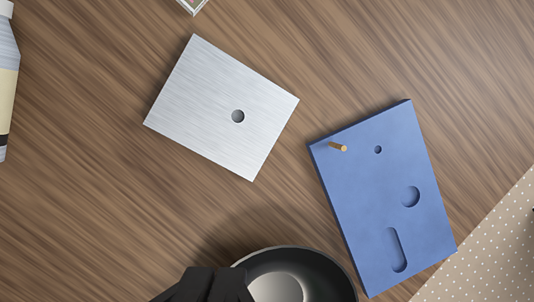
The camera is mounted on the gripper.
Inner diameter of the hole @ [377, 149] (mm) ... 10
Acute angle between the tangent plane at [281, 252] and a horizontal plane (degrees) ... 46
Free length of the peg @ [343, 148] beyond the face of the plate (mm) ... 36
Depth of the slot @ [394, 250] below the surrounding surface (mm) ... 7
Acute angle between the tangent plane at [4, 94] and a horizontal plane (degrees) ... 71
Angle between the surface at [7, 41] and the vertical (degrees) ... 17
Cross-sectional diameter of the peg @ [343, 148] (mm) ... 6
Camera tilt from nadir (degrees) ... 15
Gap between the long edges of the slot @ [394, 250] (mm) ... 22
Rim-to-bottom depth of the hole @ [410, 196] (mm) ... 6
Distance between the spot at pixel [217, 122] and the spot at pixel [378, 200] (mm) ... 208
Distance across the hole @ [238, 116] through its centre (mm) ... 14
